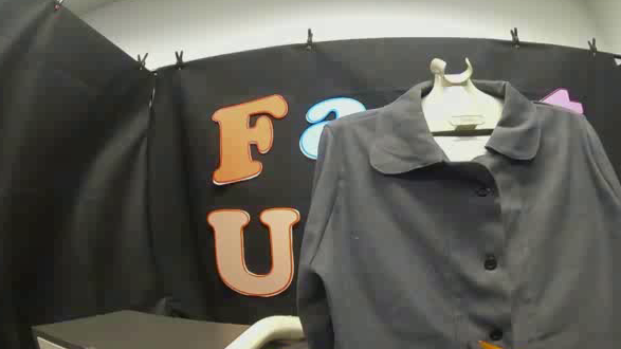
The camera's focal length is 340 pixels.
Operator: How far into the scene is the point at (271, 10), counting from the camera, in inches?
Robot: 59.5 inches.
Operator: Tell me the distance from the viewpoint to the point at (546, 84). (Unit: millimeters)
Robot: Approximately 1059 millimeters.
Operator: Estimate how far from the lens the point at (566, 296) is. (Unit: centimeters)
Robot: Around 30.3 centimeters.
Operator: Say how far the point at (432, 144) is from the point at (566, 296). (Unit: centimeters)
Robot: Somewhere around 28.5 centimeters.
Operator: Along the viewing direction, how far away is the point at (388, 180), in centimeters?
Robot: It's roughly 41.3 centimeters from the lens.
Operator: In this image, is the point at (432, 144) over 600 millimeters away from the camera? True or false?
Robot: false
